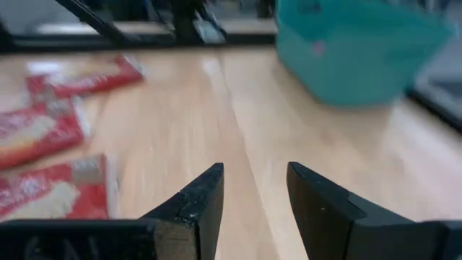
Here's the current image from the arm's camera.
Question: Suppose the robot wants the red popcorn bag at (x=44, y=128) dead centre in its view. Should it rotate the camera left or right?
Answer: left

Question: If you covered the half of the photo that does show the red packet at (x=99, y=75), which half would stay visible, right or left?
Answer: right

